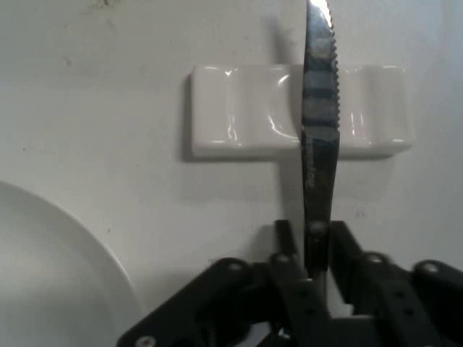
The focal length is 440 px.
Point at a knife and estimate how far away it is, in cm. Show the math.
Position in the image: (320, 86)
Edge pixels: (301, 143), (338, 143)
Size in pixels = 338 - 301 = 37 px
True size: about 1.6 cm
Distance from the camera = focal length * true size / size in pixels = 440 * 1.6 / 37 = 19.0 cm
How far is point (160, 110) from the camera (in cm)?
20.4
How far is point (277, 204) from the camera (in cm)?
20.6
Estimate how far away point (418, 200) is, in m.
0.213
